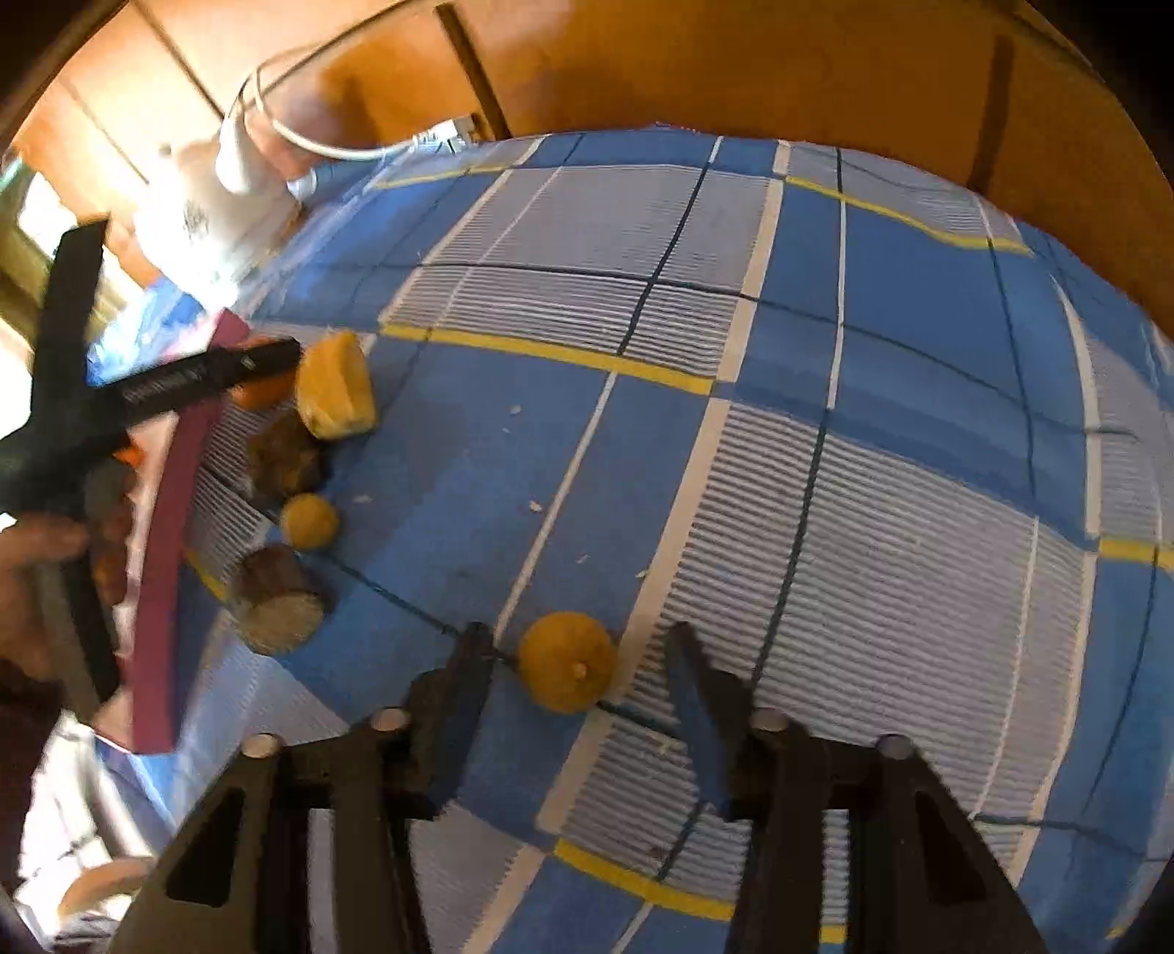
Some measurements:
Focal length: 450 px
Q1. For a two-finger grasp, how wide is the small yellow fruit at (567, 661)? No need to be exact.
A1. 3 cm

